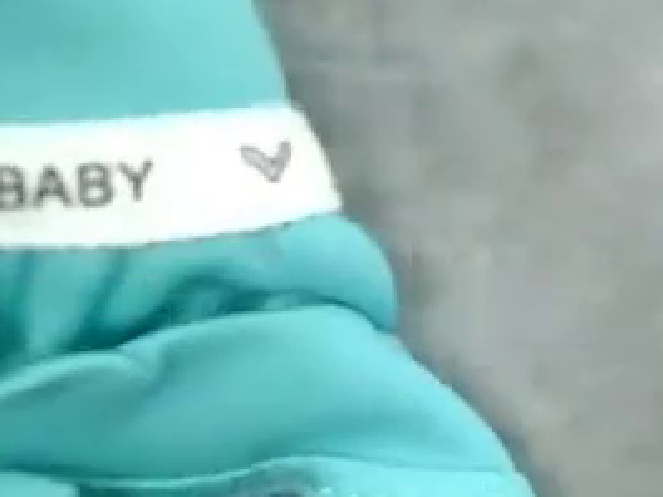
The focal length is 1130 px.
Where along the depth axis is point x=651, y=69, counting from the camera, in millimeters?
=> 121 mm.
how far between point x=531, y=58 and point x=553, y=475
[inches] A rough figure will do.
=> 2 in.
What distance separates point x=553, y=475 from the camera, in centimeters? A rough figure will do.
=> 12 cm.
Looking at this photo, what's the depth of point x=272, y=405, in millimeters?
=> 113 mm.
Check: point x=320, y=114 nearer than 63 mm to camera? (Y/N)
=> N.
